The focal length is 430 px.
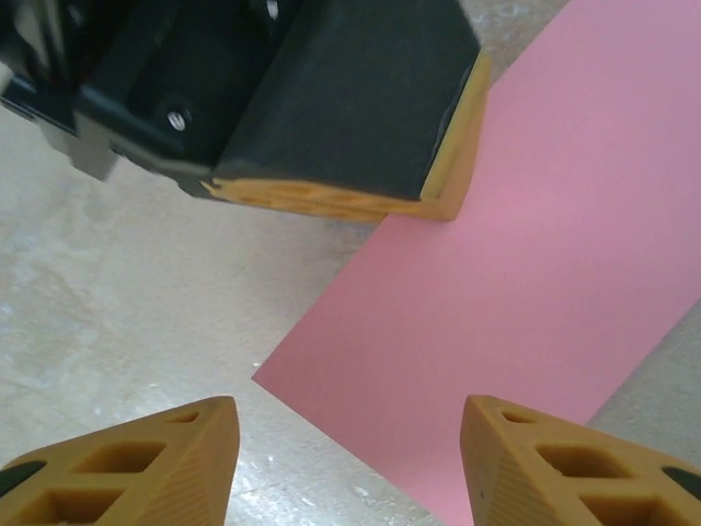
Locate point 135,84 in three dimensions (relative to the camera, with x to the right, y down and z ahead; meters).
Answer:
(-0.030, -0.025, 0.060)

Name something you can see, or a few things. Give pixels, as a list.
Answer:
- sheet (548, 252)

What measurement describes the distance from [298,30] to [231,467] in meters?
0.086

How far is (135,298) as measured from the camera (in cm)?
18.1

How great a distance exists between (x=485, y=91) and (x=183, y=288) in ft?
0.456

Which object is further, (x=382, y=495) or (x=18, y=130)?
(x=18, y=130)

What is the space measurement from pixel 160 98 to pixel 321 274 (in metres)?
0.111

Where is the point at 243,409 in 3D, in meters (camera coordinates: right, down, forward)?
(-0.040, 0.058, 0.166)

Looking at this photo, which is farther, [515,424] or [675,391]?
[675,391]

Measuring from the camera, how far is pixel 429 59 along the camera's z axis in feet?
0.260

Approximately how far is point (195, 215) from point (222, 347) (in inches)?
2.24

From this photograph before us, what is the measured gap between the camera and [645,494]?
2.28 inches

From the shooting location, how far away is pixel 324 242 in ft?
0.559

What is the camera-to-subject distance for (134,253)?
0.184 metres

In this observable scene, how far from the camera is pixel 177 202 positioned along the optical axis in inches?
7.26

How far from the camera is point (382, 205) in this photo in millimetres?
89

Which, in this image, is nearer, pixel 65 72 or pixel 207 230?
pixel 65 72

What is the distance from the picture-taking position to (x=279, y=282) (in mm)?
171
